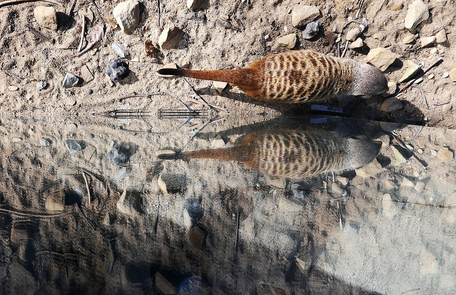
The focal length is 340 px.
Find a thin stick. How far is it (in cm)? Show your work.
Position in the image: (417, 77)
Edges: (388, 97), (441, 58)
Size in the image = √((441 - 388)² + (97 - 58)²) = 66 px
Real size ≈ 12.4 cm
Depth = focal length · real size / size in the image = 340 · 12.4 / 66 = 63.9 cm
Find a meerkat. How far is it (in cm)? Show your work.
Position in the image: (297, 77)
Edges: (157, 71), (387, 80)
Size in the image = √((387 - 157)² + (80 - 71)²) = 230 px
Real size ≈ 37.9 cm
Depth = focal length · real size / size in the image = 340 · 37.9 / 230 = 56.0 cm
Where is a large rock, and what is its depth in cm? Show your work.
Position in the image: (304, 15)
Edges: (291, 21), (318, 9)
Size in the image = √((318 - 291)² + (21 - 9)²) = 30 px
Real size ≈ 5.2 cm
Depth = focal length · real size / size in the image = 340 · 5.2 / 30 = 58.9 cm
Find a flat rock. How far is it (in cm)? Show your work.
Position in the image: (380, 58)
Edges: (366, 56), (395, 60)
Size in the image = √((395 - 366)² + (60 - 56)²) = 29 px
Real size ≈ 5.4 cm
Depth = focal length · real size / size in the image = 340 · 5.4 / 29 = 63.3 cm
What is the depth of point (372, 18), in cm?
61.3
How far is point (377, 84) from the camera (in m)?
0.594
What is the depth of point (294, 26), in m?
0.610
